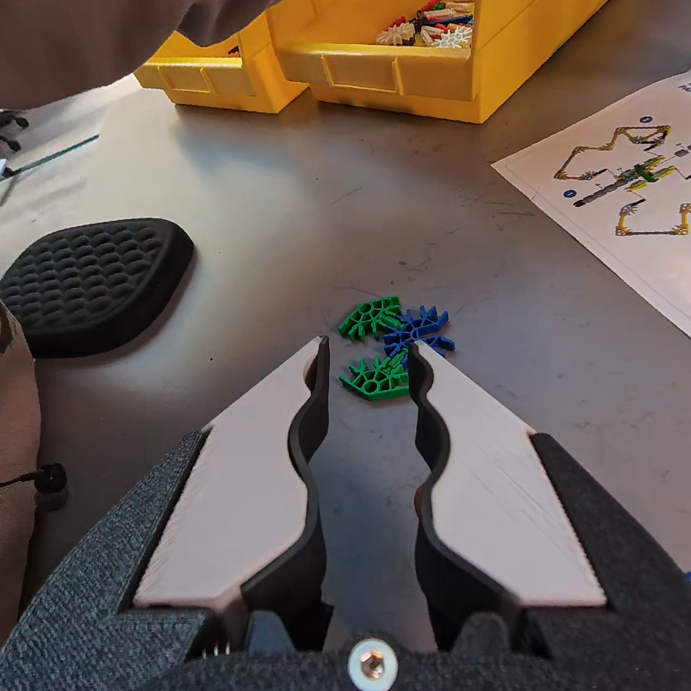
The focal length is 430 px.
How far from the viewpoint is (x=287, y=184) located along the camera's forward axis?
1.199 ft

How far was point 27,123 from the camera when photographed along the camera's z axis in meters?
3.34

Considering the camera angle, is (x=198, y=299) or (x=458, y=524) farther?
(x=198, y=299)

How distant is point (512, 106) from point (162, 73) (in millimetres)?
369

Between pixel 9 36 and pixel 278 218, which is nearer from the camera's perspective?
pixel 9 36

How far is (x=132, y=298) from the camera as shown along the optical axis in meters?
0.30

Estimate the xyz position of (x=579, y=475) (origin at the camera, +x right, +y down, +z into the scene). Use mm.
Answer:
(46, 26, 79)

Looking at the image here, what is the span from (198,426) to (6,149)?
3815 mm

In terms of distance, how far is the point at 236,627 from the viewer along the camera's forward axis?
61 mm

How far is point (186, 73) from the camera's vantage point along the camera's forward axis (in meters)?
0.47

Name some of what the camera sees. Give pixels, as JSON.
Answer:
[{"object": "blue snowflake connector", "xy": [417, 331]}]

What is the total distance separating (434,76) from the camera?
31.1cm

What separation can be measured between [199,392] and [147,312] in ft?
0.28

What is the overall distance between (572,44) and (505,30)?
0.11 metres

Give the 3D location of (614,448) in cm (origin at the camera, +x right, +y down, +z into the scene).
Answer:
(10.6, 4.2, 15.9)

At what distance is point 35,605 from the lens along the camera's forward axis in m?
0.06

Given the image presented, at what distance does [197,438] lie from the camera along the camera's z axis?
0.09 meters
